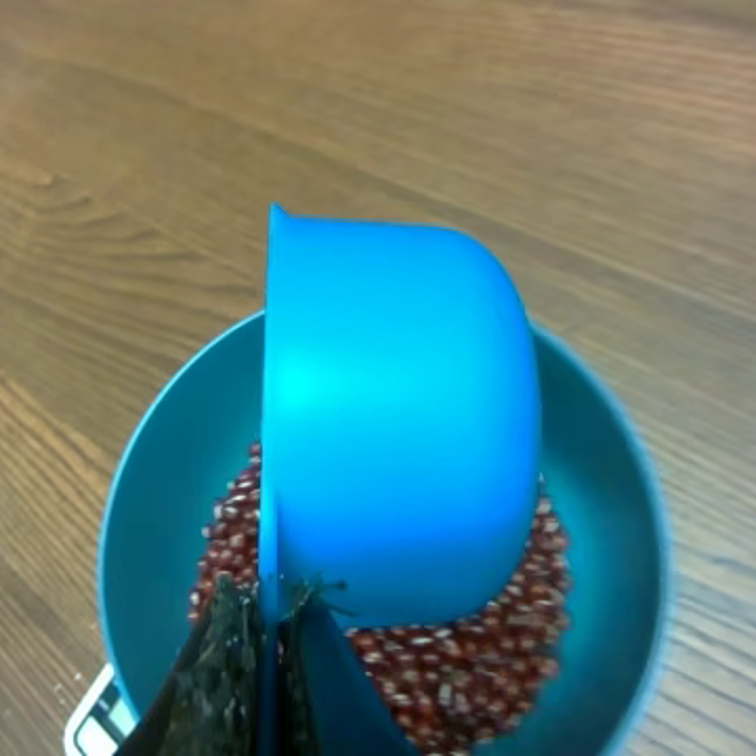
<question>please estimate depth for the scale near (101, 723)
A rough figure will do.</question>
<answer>284 mm</answer>
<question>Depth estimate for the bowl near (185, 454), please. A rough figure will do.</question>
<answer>252 mm</answer>
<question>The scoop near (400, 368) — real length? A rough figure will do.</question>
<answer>72 mm</answer>
